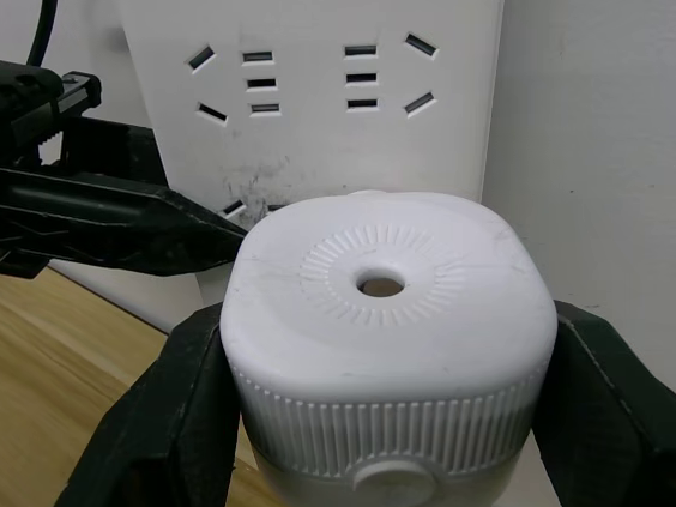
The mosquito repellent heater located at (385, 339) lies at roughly 7.0 cm from the camera.
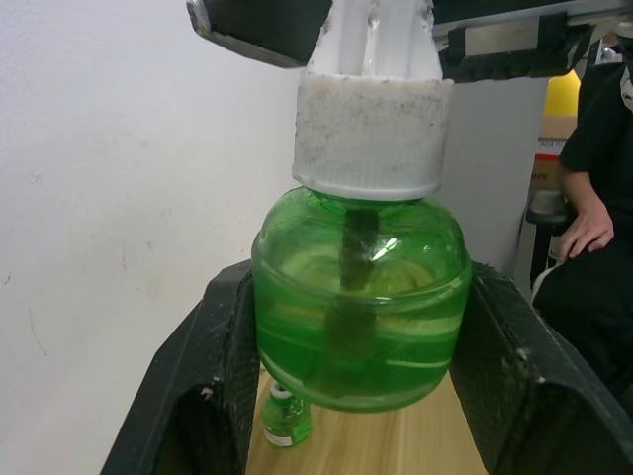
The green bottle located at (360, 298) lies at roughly 6.4 cm from the camera.
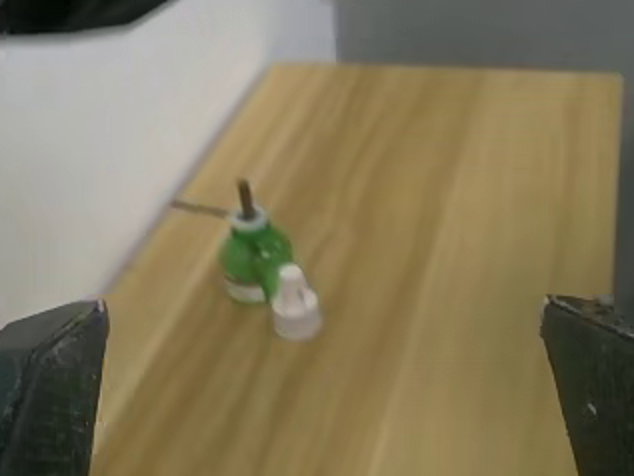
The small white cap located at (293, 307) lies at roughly 45.1 cm from the camera.
